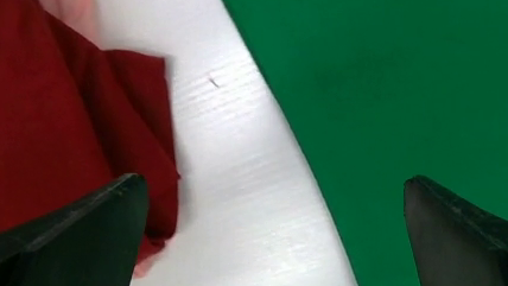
axial distance tip to the red cloth located at (30, 116):
8.4 centimetres
tool tip to the green cloth located at (449, 2):
19.2 centimetres
sideways offset of the red cloth located at (30, 116) from fingertips:
Left: 13.8 centimetres
